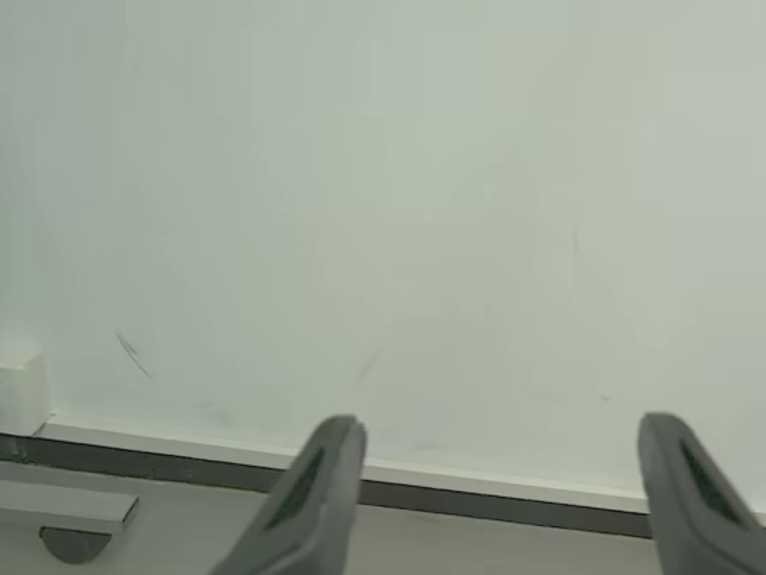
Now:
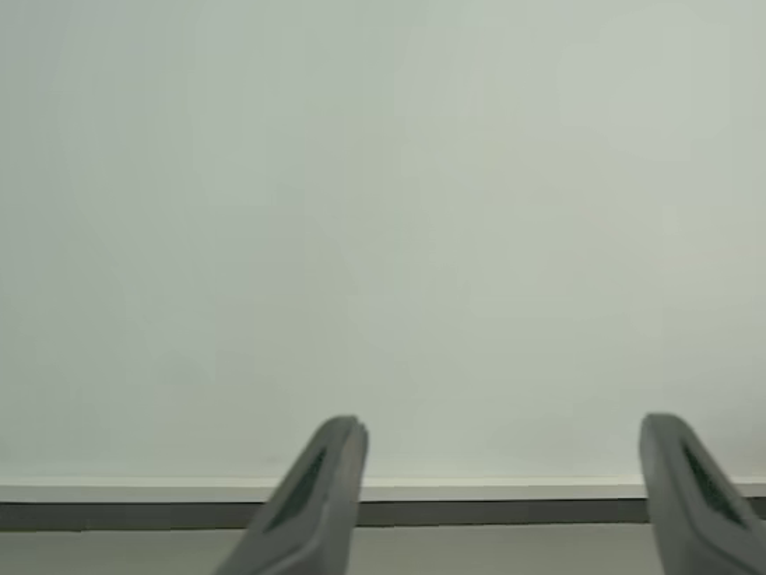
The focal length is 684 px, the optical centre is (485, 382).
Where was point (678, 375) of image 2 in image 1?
out of view
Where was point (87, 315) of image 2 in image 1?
[302, 306]
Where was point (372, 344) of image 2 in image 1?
[540, 353]
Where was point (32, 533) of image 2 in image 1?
[230, 491]
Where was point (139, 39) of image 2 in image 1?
[375, 75]
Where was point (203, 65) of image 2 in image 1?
[425, 98]
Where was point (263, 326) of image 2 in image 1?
[446, 328]
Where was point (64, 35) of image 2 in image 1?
[316, 70]
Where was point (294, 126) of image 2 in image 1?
[495, 153]
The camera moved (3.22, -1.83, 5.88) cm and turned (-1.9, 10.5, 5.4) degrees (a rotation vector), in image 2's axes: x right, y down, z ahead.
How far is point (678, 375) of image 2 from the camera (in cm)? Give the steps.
Same point in image 1: out of view, so can't triangulate
Depth by eye ≈ 79.3 cm
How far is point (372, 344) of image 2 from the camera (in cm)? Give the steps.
Same point in image 1: (540, 353)
Lens distortion: small
Without the rotation = (540, 353) rotated by (1.9, -10.5, -5.4) degrees = (410, 331)
Shift in x = 410 − 372 = 38 px
Pixels from centre = 410 − 485 = -75 px
Depth = (focal length × move right − pixels from centre × move ahead) ÷ shift = (684 × 3.22 − (-75) × 5.88) ÷ 38 = (2202.48 − (-441)) ÷ 38 = 2643.48 ÷ 38 = 69.6 cm
